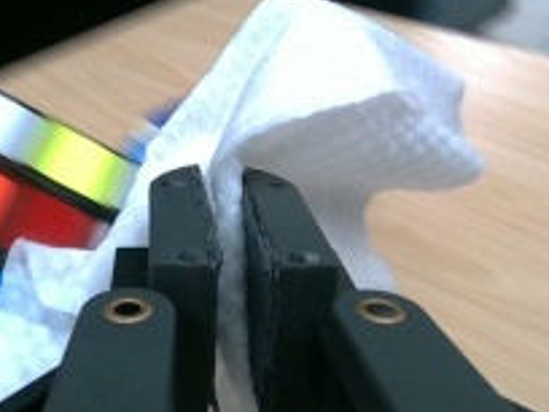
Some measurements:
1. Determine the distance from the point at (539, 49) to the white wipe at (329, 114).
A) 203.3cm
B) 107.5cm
A) 203.3cm
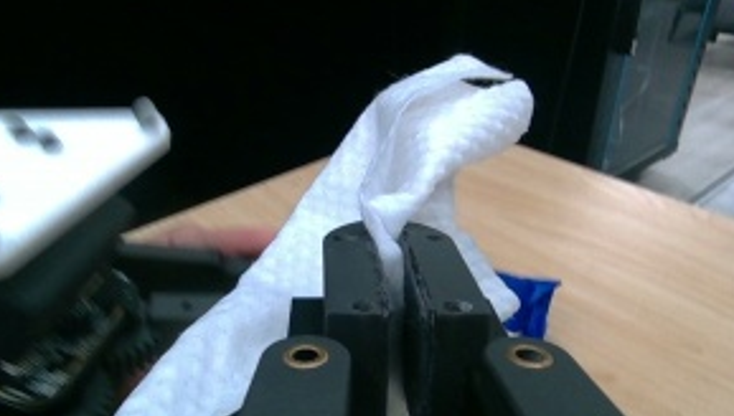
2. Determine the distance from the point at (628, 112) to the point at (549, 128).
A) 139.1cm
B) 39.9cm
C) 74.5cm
B) 39.9cm
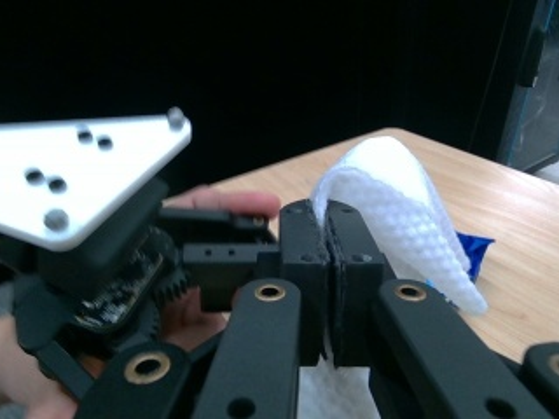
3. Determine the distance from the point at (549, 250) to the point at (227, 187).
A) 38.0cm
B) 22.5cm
A) 38.0cm
